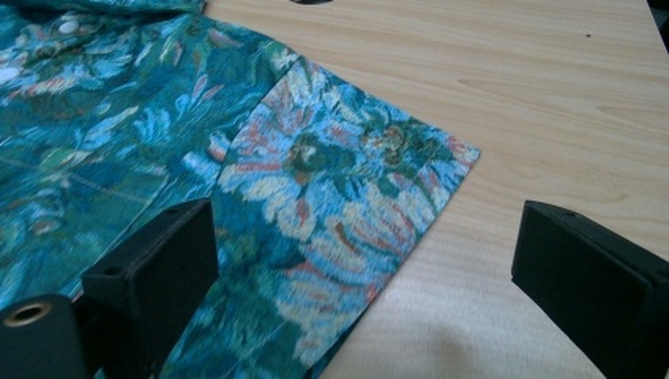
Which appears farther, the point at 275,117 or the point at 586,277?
the point at 275,117

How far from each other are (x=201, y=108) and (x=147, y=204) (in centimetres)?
6.6

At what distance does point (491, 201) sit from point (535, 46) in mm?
138

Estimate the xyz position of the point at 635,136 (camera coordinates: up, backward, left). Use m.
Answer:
(0.027, -0.174, -0.154)

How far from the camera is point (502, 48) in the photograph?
0.738ft

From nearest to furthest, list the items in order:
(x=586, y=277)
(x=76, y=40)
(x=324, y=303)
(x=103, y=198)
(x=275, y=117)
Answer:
(x=586, y=277), (x=324, y=303), (x=103, y=198), (x=275, y=117), (x=76, y=40)

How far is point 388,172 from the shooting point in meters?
0.164

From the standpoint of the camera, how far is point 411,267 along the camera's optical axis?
135 mm

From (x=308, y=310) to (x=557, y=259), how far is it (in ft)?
0.268

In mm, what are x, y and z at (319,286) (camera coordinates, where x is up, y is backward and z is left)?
(-37, -130, 5)

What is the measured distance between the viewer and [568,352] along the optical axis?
0.377ft

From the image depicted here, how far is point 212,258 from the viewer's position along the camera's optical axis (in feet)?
0.300

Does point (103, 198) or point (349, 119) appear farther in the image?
point (349, 119)

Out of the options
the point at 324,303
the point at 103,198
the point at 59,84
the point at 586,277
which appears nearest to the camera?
the point at 586,277

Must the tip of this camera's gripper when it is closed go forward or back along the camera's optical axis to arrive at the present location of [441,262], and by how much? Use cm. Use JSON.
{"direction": "forward", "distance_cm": 2.4}

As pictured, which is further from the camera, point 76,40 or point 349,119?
point 76,40

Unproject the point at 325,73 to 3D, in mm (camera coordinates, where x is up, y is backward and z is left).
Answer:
(67, -199, 5)

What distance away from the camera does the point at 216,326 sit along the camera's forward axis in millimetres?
120

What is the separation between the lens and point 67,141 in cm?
18.2

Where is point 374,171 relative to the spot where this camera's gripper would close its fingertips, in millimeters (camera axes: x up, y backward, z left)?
(15, -52, -11)

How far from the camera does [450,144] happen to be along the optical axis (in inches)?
6.72

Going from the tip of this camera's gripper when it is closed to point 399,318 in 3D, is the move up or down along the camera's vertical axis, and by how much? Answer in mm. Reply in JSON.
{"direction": "down", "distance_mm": 40}

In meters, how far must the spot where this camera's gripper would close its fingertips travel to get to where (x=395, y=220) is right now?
0.039

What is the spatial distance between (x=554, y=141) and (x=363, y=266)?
12.1cm

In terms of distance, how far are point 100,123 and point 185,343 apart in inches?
5.46

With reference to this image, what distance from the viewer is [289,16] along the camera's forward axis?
25.8 centimetres
